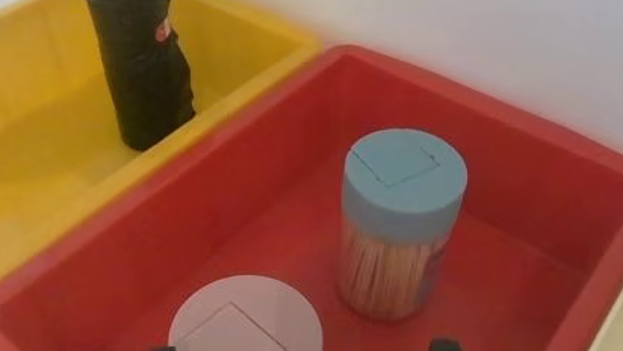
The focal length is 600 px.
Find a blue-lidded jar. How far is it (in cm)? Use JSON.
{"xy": [404, 179], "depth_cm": 23.8}
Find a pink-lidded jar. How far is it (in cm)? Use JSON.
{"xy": [247, 336], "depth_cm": 18.9}
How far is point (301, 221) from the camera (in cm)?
32.9
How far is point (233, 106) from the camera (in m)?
0.295
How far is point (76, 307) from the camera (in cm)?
25.0
